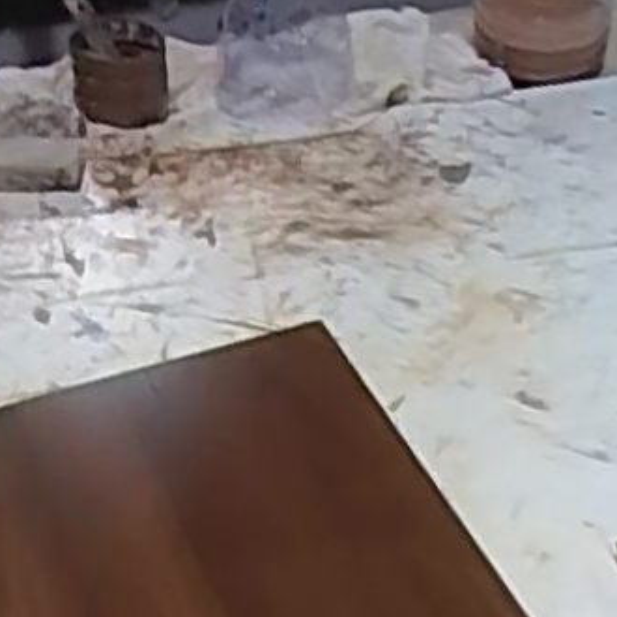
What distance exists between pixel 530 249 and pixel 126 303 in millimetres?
254

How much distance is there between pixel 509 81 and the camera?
0.942 m

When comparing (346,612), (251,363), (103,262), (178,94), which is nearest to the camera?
(346,612)

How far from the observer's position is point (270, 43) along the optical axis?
3.200ft

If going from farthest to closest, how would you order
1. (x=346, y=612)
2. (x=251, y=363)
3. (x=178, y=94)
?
(x=178, y=94) → (x=251, y=363) → (x=346, y=612)

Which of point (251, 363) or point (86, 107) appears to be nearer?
point (251, 363)

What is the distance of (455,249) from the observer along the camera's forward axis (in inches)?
31.24

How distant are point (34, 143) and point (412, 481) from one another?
0.413 m

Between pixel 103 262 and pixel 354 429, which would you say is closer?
pixel 354 429

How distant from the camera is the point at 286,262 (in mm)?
790

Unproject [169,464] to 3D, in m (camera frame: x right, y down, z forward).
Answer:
(-0.069, 0.078, 0.629)

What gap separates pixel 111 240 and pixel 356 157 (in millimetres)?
185

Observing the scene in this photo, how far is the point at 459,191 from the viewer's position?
852mm

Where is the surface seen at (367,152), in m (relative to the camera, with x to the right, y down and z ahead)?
(0.042, -0.109, 0.889)

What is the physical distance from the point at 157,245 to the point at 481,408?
24.7 cm

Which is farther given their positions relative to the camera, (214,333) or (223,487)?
(214,333)

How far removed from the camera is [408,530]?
0.587 metres

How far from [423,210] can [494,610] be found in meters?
0.345

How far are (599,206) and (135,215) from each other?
0.307m

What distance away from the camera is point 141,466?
632 mm

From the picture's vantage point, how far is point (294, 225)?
2.688 feet

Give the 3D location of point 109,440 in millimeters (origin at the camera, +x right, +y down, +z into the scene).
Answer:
(-102, 68, 647)

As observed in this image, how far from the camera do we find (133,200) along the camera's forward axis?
84.8 cm
